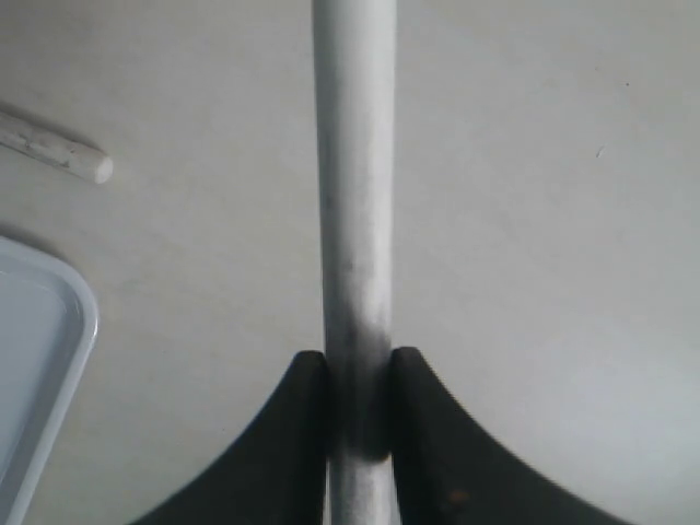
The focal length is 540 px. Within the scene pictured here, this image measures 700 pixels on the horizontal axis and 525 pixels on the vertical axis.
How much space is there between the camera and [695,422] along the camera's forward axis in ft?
1.033

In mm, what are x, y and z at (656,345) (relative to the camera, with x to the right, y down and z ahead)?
(174, 58, 307)

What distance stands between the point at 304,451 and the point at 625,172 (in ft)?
0.904

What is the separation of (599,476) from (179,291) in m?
0.254

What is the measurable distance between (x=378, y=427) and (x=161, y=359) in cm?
19.2

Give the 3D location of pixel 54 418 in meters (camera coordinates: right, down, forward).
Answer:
(-0.141, 0.084, 0.260)

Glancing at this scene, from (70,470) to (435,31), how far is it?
0.285 metres

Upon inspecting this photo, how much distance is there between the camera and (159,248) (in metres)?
0.265

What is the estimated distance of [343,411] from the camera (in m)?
0.106

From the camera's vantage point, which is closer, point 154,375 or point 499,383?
point 154,375

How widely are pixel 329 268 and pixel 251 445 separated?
0.111 feet

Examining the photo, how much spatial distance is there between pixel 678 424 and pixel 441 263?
0.564 ft

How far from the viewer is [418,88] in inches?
10.88

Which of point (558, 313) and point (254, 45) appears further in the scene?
point (558, 313)

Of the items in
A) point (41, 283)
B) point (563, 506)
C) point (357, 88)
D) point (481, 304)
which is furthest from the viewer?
point (481, 304)

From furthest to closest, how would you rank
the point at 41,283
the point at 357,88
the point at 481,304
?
the point at 481,304
the point at 41,283
the point at 357,88

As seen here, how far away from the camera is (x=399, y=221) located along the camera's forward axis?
281 millimetres

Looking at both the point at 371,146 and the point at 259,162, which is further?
the point at 259,162

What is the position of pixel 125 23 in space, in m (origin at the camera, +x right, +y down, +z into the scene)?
(-0.104, -0.102, 0.254)

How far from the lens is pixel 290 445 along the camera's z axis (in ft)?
0.262

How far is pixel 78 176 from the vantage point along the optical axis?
0.843 ft

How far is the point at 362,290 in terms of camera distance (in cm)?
9.8

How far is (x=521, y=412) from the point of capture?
299 mm
